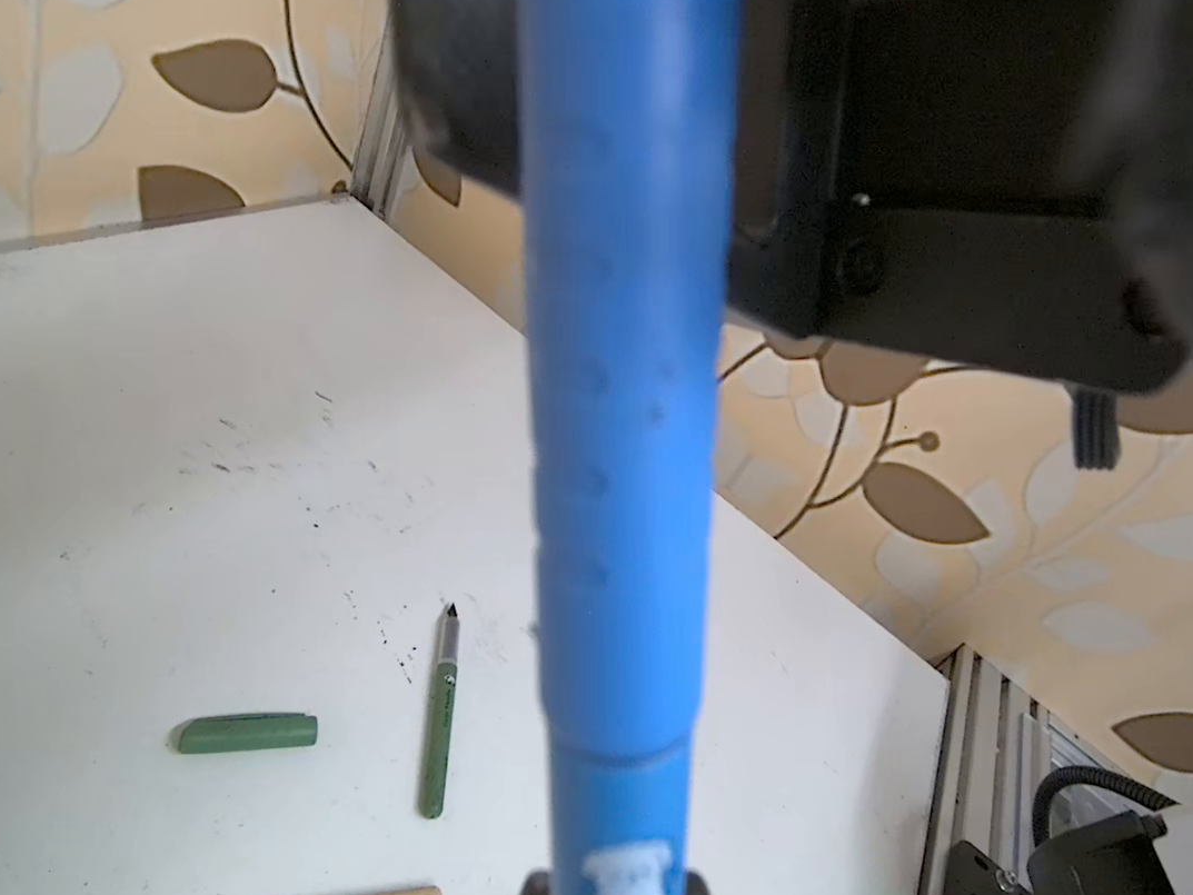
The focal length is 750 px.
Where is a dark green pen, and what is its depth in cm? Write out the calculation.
Location: (450, 624)
Endpoints: (429, 819), (452, 605)
Span in the image = √((452 − 429)² + (819 − 605)²) = 215 px
Actual span ≈ 11.6 cm
Depth = focal length × actual span ÷ span in the image = 750 × 11.6 ÷ 215 = 40.5 cm
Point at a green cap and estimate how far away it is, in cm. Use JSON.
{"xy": [228, 731], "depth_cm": 34.3}
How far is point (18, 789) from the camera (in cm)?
30.1
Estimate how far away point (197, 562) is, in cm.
40.3
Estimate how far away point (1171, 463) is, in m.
0.561
